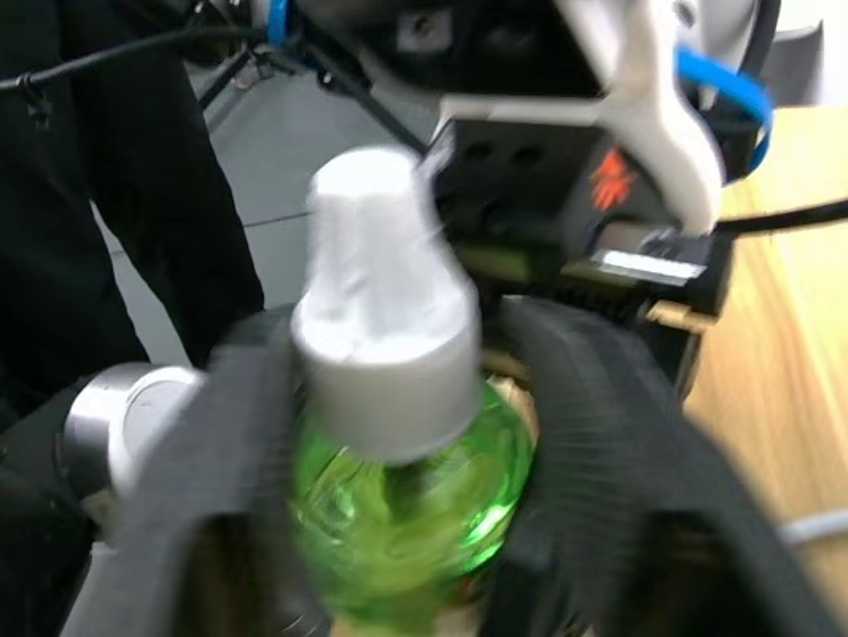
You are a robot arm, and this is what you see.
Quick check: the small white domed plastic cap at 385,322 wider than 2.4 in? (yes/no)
No.
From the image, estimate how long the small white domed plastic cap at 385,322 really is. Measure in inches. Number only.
1.9
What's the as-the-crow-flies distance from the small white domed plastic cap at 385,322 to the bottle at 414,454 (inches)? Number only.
0.9
